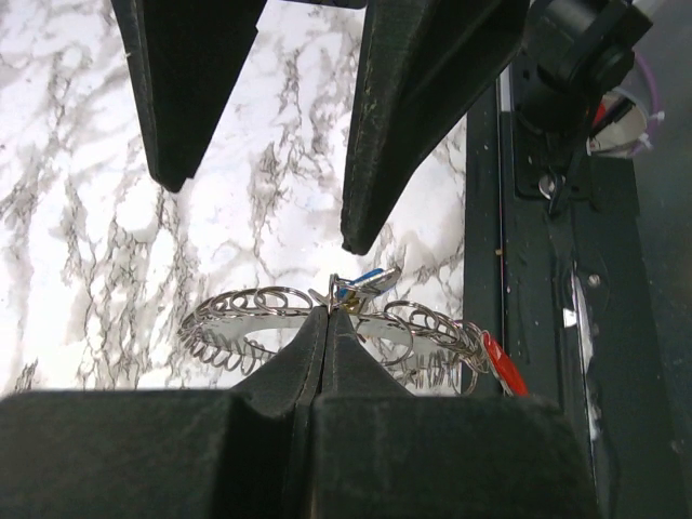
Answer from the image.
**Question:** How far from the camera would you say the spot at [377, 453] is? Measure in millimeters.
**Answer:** 31 mm

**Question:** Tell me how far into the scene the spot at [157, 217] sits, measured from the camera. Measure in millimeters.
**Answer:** 432 mm

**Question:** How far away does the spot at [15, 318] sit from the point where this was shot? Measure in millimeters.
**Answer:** 396 mm

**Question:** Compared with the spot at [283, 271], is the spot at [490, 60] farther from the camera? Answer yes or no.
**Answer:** no

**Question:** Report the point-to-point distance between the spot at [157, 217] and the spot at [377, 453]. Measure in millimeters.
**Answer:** 451 mm

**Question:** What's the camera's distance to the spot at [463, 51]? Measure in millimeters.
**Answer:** 116 mm

